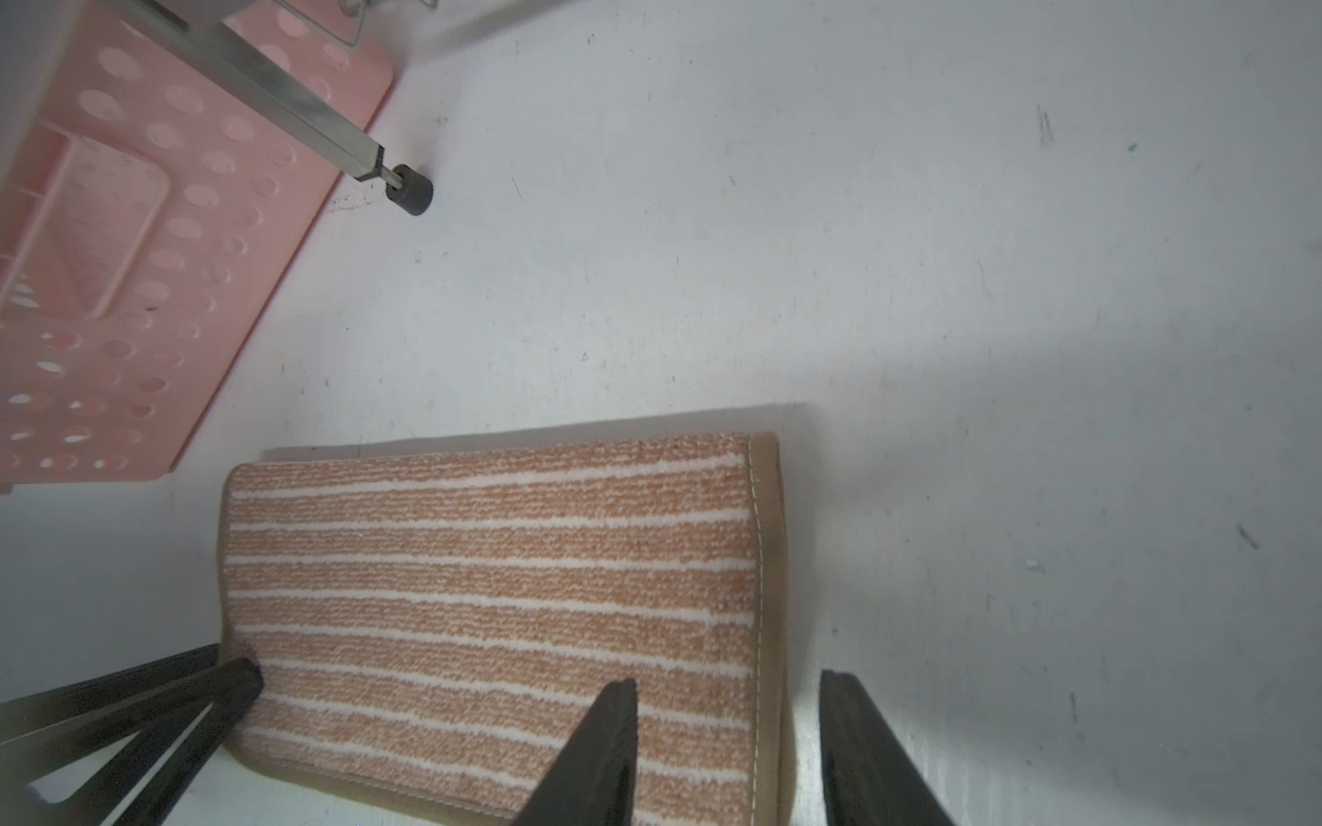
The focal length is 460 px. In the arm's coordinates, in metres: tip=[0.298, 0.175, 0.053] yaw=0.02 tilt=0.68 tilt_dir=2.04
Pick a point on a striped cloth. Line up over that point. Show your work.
Striped cloth: pixel (447, 592)
Where the gripper would land: (724, 636)
Offset right in the image ≈ -0.102 m
Offset up in the image ≈ 0.003 m
Image right, in the arm's axes = (cos(yaw), sin(yaw)) = (cos(0.02), sin(0.02)) = (1.000, 0.020)
Image up, in the arm's axes = (-sin(yaw), cos(yaw)) = (-0.020, 1.000)
Move = offset right × image right + offset up × image up = -0.102 × (1.000, 0.020) + 0.003 × (-0.020, 1.000) = (-0.102, 0.001) m
Target = tip + move = (0.298, 0.175) + (-0.102, 0.001) = (0.196, 0.176) m
Distance to move = √((-0.102)² + 0.001²) = 0.102 m
Already lined up (within 0.02 m)? 0.102 ≥ 0.02, so no
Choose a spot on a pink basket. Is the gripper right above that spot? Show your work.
Pink basket: pixel (162, 199)
Where the gripper would land: (724, 636)
Offset right in the image ≈ -0.215 m
Offset up in the image ≈ 0.140 m
Image right, in the arm's axes = (cos(yaw), sin(yaw)) = (cos(0.02), sin(0.02)) = (1.000, 0.020)
Image up, in the arm's axes = (-sin(yaw), cos(yaw)) = (-0.020, 1.000)
Move = offset right × image right + offset up × image up = -0.215 × (1.000, 0.020) + 0.140 × (-0.020, 1.000) = (-0.218, 0.136) m
Target = tip + move = (0.298, 0.175) + (-0.218, 0.136) = (0.080, 0.311) m
Distance to move = √((-0.218)² + 0.136²) = 0.257 m
Lined up (within 0.02 m)? 0.257 ≥ 0.02, so no
